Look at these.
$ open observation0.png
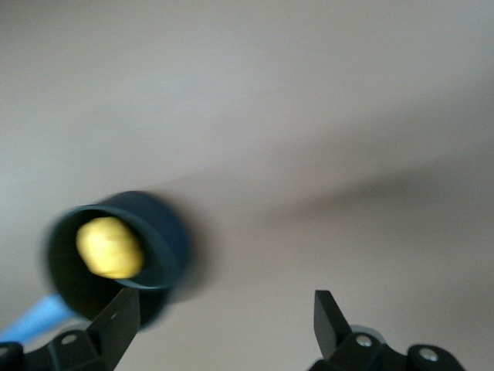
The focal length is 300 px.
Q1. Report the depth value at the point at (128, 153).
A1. 40.1 cm

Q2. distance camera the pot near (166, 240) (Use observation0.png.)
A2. 34.8 cm

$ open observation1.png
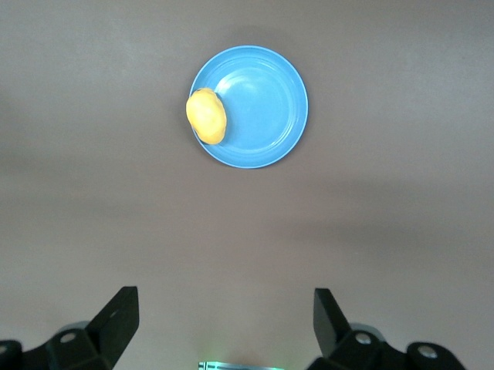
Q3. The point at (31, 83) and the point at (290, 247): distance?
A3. 55.4 cm

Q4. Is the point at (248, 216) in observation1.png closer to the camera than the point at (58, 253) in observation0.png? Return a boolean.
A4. false

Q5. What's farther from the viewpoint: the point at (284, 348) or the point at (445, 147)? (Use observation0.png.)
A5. the point at (284, 348)

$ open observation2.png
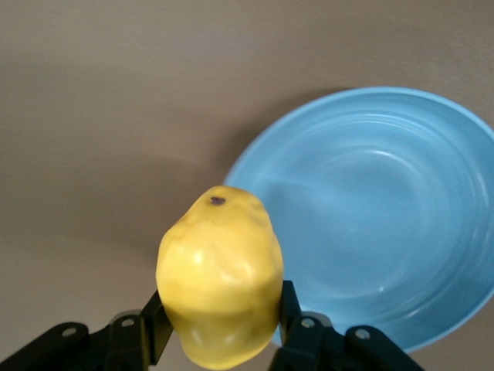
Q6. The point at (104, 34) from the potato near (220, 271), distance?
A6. 16.3 cm

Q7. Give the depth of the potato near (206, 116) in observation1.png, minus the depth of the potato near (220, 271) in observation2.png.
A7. 34.1 cm

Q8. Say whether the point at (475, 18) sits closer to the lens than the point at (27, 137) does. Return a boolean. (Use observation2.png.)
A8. true

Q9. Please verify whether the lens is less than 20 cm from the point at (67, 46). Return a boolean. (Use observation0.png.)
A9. false

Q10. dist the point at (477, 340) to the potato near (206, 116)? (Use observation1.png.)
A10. 73.4 cm

